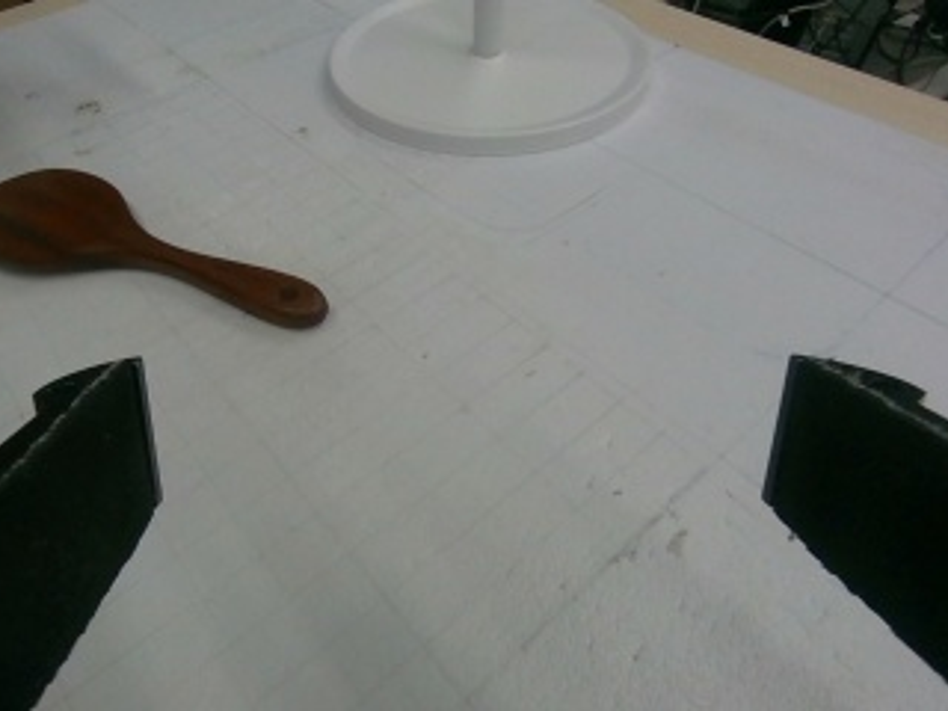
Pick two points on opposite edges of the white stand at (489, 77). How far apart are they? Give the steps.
Actual size ≈ 19.5 cm
Edge pixels: (330, 77), (644, 77)
Apparent size = 644 - 330 = 314 px
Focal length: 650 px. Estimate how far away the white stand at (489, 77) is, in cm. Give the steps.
Distance from the camera = focal length × actual size / apparent size = 650 × 19.5 / 314 = 40.4 cm
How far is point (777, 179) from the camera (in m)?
0.334
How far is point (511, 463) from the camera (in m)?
0.239
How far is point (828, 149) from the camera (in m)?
0.346
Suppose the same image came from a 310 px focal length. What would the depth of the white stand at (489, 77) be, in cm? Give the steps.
Distance from the camera = focal length × actual size / apparent size = 310 × 19.5 / 314 = 19.3 cm
